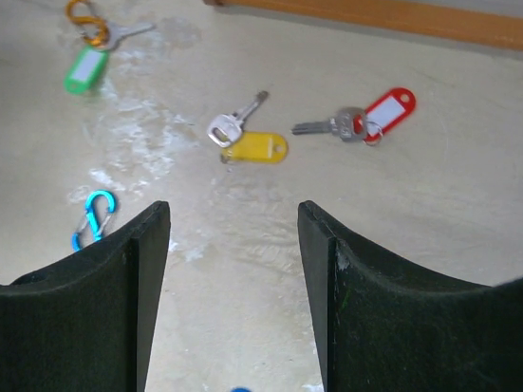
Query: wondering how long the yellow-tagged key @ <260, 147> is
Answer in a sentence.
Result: Measured along its longest side, the yellow-tagged key @ <260, 147> is about 0.042 m.
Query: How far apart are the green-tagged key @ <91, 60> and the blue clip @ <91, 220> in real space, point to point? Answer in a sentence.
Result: The distance of the green-tagged key @ <91, 60> from the blue clip @ <91, 220> is about 0.129 m.
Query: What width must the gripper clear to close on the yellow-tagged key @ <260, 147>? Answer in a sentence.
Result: Side to side, the width of the yellow-tagged key @ <260, 147> is about 0.021 m.
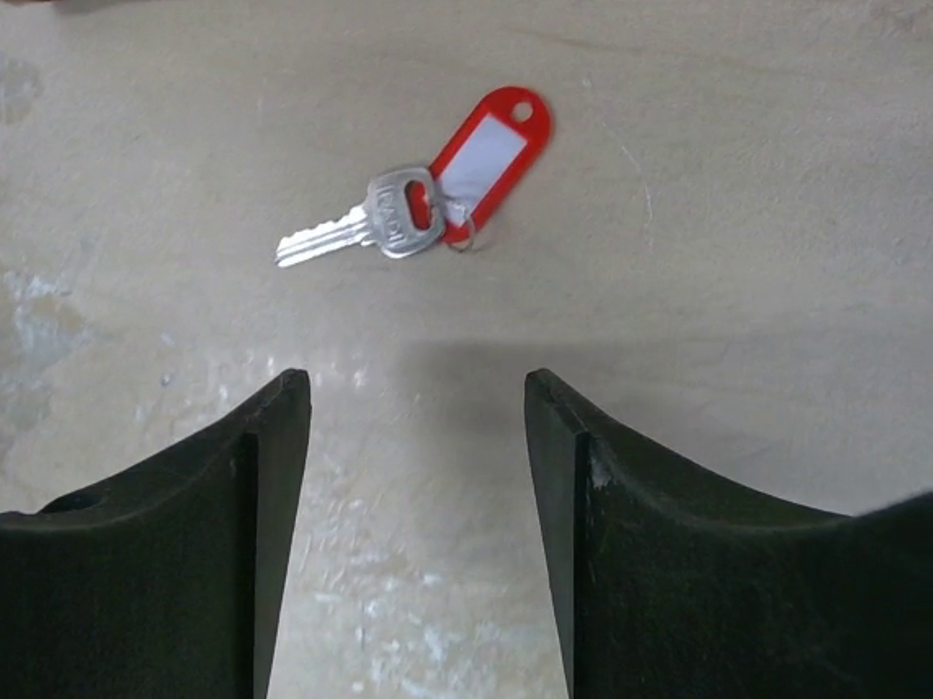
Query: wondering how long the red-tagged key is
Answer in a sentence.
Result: Measured along its longest side, the red-tagged key is about 0.040 m.
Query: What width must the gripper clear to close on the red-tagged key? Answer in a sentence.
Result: Side to side, the width of the red-tagged key is about 0.022 m.
